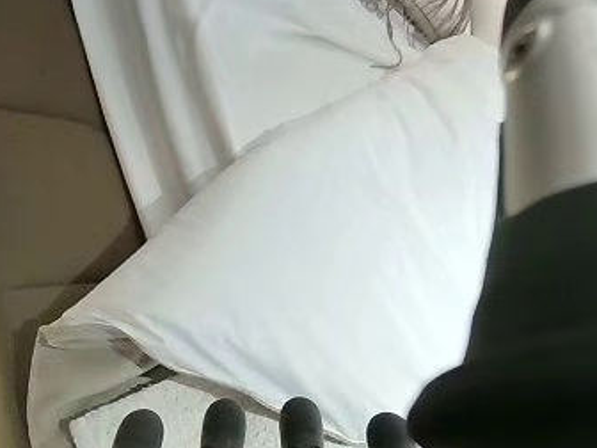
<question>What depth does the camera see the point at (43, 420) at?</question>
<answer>456 millimeters</answer>
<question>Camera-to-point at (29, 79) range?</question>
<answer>649 millimeters</answer>
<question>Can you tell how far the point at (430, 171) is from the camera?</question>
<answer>696 millimeters</answer>
